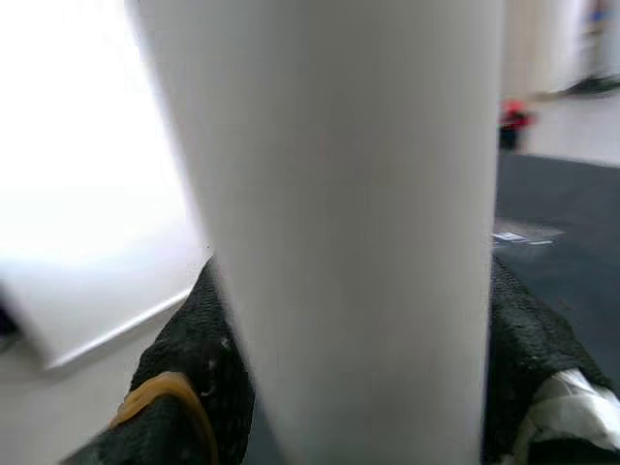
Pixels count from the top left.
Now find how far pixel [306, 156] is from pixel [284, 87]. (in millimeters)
9 millimeters

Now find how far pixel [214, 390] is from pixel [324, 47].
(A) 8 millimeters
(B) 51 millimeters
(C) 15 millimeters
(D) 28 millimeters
B

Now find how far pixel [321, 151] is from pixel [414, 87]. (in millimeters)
14 millimeters

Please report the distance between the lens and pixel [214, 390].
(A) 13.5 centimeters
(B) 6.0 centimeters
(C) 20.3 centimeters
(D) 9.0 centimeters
B

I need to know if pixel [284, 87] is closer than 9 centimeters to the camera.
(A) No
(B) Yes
B

